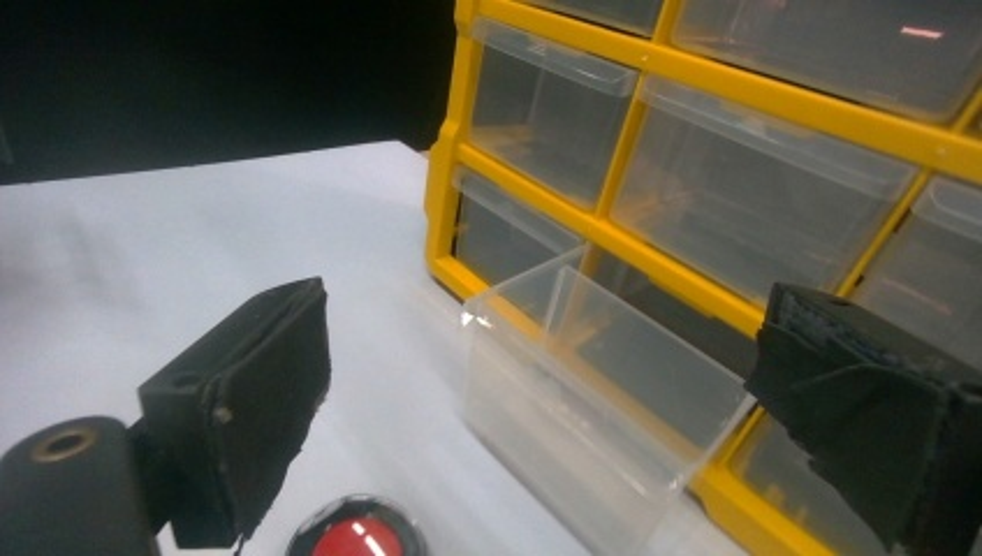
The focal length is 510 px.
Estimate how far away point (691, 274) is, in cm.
25.9
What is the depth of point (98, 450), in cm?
5.5
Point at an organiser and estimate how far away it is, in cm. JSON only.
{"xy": [756, 195], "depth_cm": 22.7}
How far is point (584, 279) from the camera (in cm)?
27.5
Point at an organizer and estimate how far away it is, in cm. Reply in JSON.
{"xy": [871, 147], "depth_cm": 18.7}
